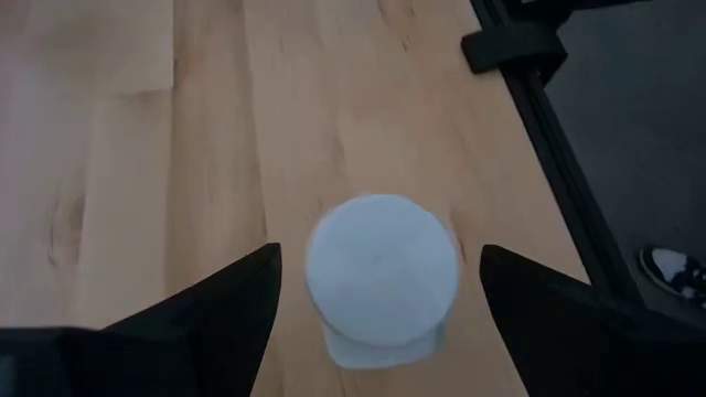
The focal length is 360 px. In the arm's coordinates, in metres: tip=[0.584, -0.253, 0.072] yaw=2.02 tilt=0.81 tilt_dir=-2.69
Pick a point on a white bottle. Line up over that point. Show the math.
White bottle: pixel (380, 270)
Spot straight below the gripper: (388, 263)
Error right in the image ≈ -0.004 m
Error up in the image ≈ -0.008 m
Image right, in the arm's axes = (cos(yaw), sin(yaw)) = (cos(2.02), sin(2.02)) = (-0.434, 0.901)
Image up, in the arm's axes = (-sin(yaw), cos(yaw)) = (-0.901, -0.434)
Move = error right × image right + error up × image up = -0.004 × (-0.434, 0.901) + (-0.008) × (-0.901, -0.434) = (0.009, 0.000) m
Goal = tip + move = (0.584, -0.253) + (0.009, 0.000) = (0.593, -0.253) m
Distance to move = √(0.009² + 0.000²) = 0.009 m
Lined up already (within 0.02 m)? 0.009 < 0.02, so yes
